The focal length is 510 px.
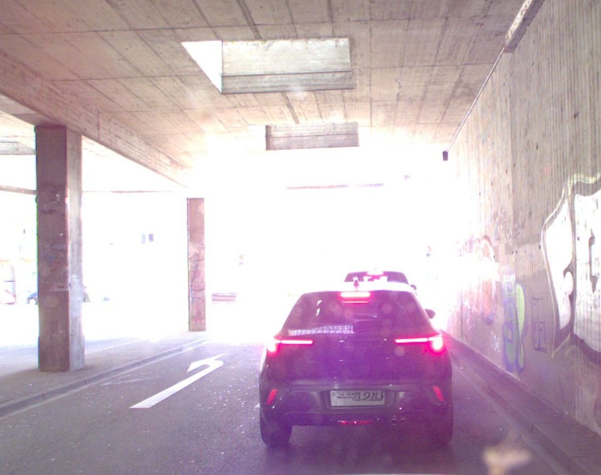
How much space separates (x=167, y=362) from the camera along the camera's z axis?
33.7 feet

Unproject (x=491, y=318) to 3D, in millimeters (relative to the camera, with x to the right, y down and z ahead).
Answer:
(3338, 1387, 8461)

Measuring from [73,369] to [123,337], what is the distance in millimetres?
7043

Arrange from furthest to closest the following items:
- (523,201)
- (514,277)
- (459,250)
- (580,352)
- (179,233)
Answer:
(179,233)
(459,250)
(514,277)
(523,201)
(580,352)

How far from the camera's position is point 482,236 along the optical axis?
916cm

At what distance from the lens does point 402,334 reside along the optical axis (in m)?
4.29

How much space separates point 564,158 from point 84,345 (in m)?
8.23

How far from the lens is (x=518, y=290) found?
6828 mm

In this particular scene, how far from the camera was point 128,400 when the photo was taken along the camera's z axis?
7.05 metres

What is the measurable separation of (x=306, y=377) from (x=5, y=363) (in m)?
9.16

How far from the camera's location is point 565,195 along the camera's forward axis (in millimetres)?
5093

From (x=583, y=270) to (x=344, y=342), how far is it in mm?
2440

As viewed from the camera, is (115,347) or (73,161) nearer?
(73,161)

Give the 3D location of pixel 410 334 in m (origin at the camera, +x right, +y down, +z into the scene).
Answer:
(0.97, 0.83, 4.31)

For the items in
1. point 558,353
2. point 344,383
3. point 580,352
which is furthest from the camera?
point 558,353

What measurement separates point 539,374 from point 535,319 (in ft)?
2.24

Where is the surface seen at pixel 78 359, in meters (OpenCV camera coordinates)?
(-3.66, 2.08, 9.24)

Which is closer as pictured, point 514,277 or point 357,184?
point 514,277

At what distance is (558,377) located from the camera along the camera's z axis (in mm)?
5242

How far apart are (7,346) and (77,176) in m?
7.92

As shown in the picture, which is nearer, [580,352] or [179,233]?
[580,352]

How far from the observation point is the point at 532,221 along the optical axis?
623 centimetres

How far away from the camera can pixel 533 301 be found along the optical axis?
243 inches
